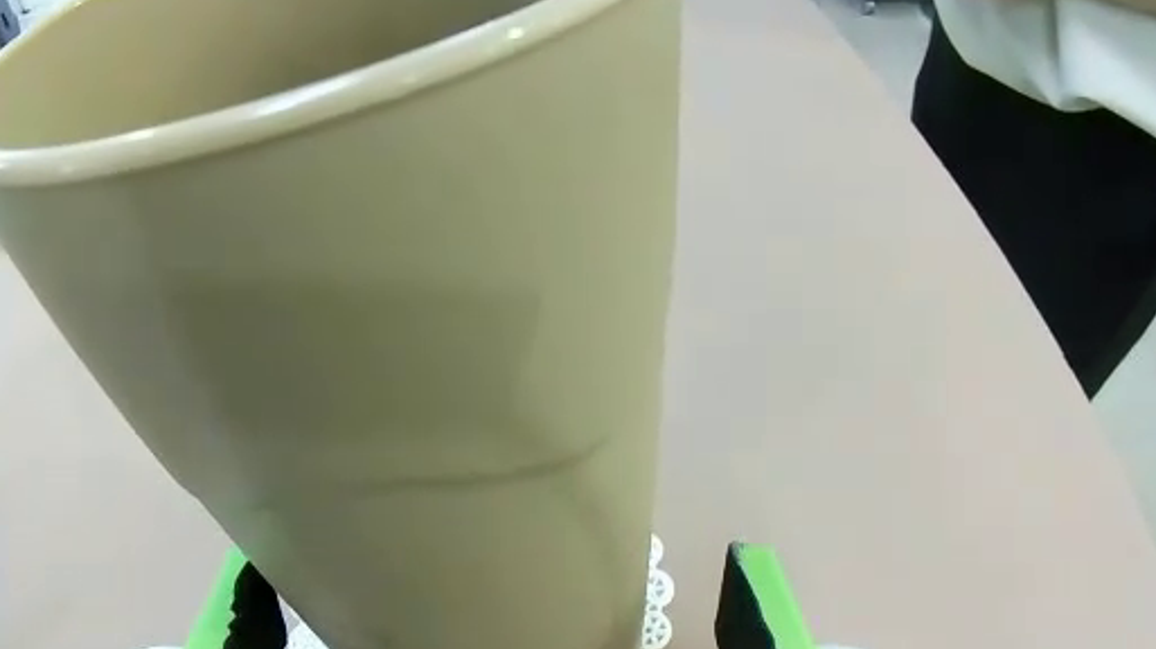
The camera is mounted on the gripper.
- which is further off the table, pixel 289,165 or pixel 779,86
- pixel 289,165
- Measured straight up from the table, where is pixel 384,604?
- 88 mm
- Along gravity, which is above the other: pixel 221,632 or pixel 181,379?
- pixel 181,379
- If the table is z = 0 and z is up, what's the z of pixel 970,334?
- 0 mm
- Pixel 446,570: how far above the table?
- 95 mm
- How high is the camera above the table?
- 180 mm
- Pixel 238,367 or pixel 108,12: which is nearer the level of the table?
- pixel 238,367
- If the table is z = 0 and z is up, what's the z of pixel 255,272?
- 145 mm
